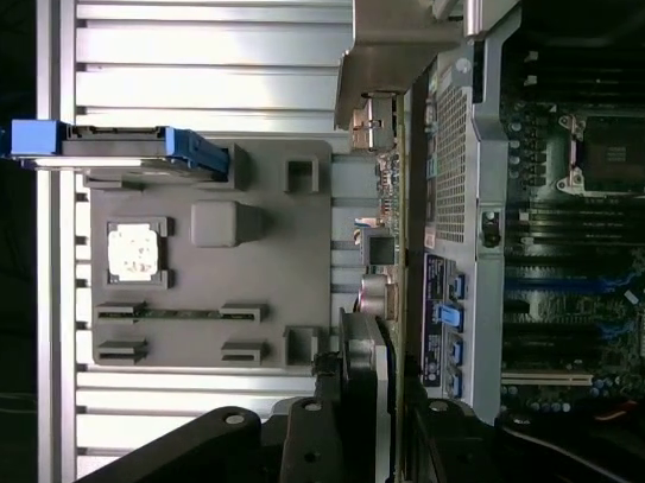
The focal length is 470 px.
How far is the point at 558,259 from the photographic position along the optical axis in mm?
402

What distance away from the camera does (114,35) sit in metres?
0.43

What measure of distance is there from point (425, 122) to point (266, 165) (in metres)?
0.15

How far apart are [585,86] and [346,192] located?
0.751ft

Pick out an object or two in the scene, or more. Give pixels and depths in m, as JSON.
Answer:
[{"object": "gpu", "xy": [373, 347], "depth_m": 0.132}, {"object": "case wall", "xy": [486, 180], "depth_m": 0.256}]

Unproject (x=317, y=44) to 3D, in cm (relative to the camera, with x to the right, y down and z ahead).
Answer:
(-0.4, -17.9, 42.0)

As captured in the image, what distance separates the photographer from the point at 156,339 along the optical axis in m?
0.43

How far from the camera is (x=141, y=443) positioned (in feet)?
1.46

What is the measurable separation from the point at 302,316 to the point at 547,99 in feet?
0.95

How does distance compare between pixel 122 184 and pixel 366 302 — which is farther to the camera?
pixel 122 184

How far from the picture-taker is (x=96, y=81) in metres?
0.43

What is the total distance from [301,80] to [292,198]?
0.355 ft

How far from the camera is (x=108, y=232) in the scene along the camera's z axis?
42.0 centimetres

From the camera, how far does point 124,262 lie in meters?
0.42

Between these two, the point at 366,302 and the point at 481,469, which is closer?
the point at 481,469

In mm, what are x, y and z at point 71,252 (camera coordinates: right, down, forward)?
(-232, 10, 441)

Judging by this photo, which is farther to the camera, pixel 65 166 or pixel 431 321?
pixel 431 321

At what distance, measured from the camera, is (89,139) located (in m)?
0.28
